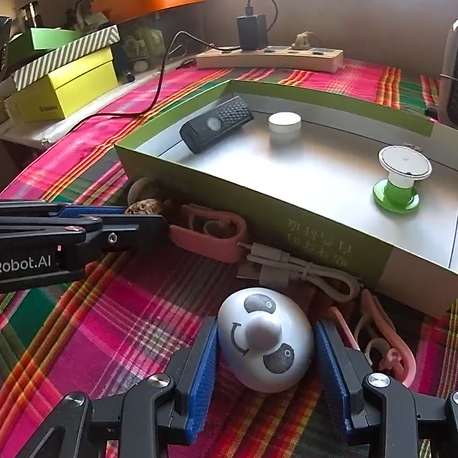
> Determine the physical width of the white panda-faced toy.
3.7 cm
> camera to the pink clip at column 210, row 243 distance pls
14.6 cm
